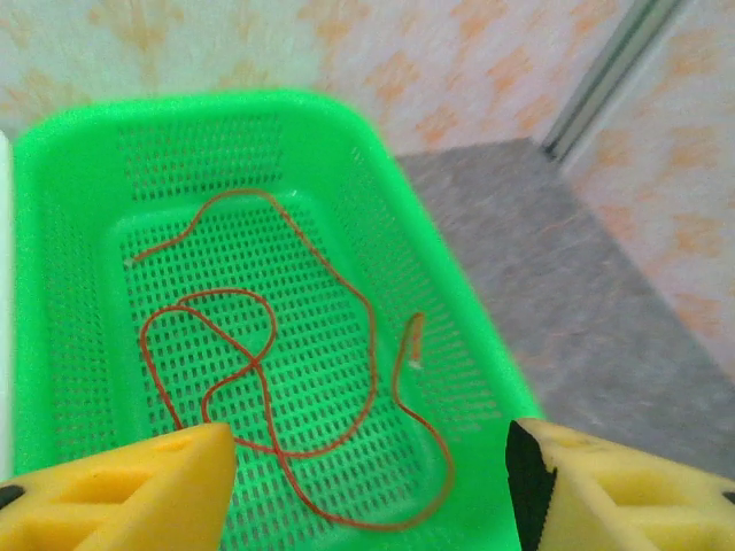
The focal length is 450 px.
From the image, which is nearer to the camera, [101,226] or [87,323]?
[87,323]

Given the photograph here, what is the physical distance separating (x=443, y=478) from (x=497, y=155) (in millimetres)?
394

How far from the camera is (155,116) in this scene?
347mm

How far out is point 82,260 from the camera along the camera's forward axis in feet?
1.083

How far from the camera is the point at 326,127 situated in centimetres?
39.2

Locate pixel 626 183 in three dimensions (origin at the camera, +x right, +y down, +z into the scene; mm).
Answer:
(326, -115, 552)

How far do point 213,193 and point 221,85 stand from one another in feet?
0.311

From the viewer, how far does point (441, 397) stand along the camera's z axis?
0.323 m

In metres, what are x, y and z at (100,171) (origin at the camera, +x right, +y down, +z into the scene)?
(-0.204, -0.082, 0.350)

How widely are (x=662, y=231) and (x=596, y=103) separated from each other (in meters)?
0.171

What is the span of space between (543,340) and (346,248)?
0.660 feet

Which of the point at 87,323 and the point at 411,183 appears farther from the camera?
the point at 411,183

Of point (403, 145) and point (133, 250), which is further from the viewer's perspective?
point (403, 145)

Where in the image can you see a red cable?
[256,366]

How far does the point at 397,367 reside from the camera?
1.173 feet

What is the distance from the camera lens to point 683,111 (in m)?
0.476

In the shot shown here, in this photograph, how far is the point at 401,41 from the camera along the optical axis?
402 mm

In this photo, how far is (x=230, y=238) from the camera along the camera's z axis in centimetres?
40.4
